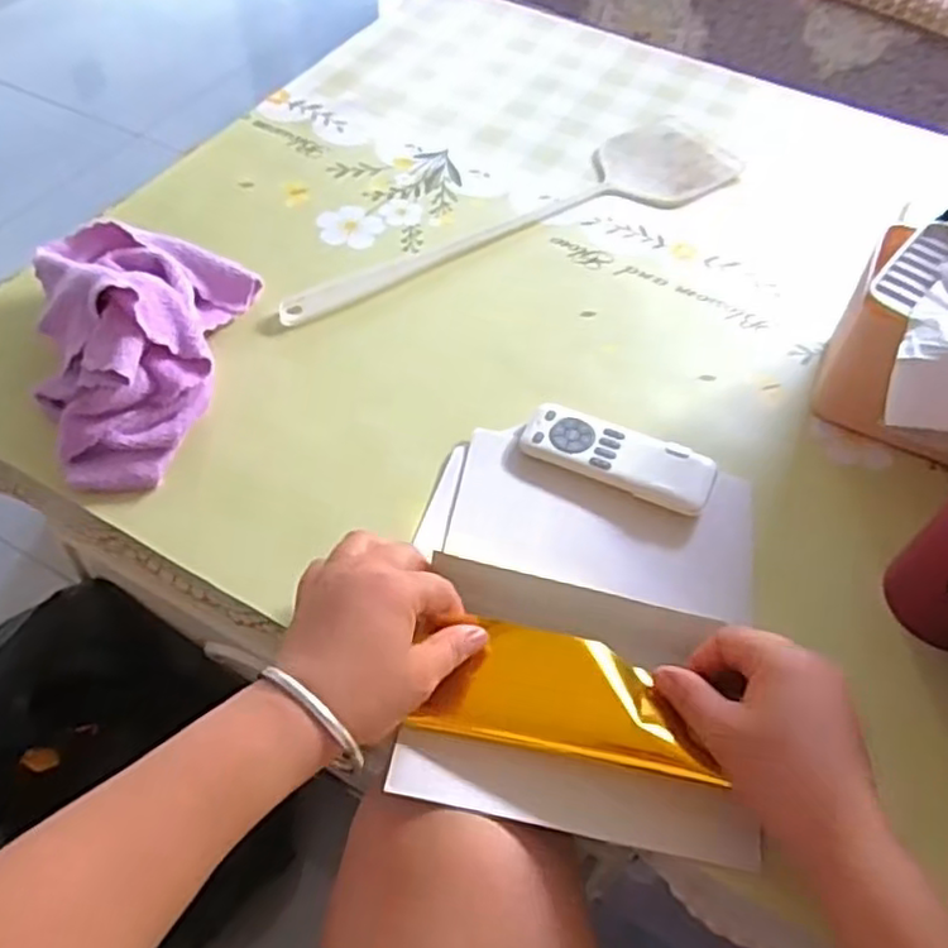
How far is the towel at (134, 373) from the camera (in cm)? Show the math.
Opposite edges: (120, 222), (120, 492)
Actual size ≈ 18.3 cm
Size in pixels = 492 - 222 = 270 px
Focal length ≈ 810 px
Depth = focal length × actual size / size in pixels = 810 × 18.3 / 270 = 54.9 cm
